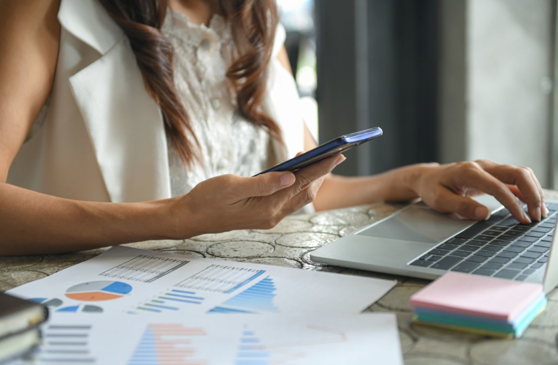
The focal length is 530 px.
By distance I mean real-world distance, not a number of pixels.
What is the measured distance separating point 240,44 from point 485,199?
66cm

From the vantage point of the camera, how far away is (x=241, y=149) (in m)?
1.28

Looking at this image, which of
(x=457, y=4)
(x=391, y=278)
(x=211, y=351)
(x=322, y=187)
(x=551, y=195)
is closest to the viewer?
(x=211, y=351)

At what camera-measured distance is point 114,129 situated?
3.52 ft

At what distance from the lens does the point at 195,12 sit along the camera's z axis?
49.2 inches

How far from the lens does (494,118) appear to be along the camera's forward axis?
2.50 metres

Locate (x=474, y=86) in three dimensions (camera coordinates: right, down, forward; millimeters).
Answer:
(884, -434, 2416)

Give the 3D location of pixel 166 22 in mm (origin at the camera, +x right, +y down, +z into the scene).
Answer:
(-246, -350, 1164)

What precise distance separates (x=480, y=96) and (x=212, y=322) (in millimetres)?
2244

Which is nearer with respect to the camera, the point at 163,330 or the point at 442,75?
the point at 163,330

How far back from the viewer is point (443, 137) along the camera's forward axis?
258 centimetres

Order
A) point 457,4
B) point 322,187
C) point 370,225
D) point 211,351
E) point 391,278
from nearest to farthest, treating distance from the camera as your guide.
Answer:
point 211,351 < point 391,278 < point 370,225 < point 322,187 < point 457,4

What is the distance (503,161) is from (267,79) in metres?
1.70

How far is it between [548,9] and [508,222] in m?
2.06

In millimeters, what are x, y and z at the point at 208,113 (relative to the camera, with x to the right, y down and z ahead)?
(-160, -157, 1210)

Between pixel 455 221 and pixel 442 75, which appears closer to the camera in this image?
pixel 455 221

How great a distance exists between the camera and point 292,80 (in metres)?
1.41

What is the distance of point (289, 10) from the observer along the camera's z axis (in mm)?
2494

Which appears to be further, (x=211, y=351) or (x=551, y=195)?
(x=551, y=195)

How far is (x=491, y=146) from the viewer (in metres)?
2.52

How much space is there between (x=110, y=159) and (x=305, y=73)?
166 centimetres

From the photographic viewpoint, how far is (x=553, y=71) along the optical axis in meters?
2.51

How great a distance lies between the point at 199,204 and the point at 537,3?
233 centimetres
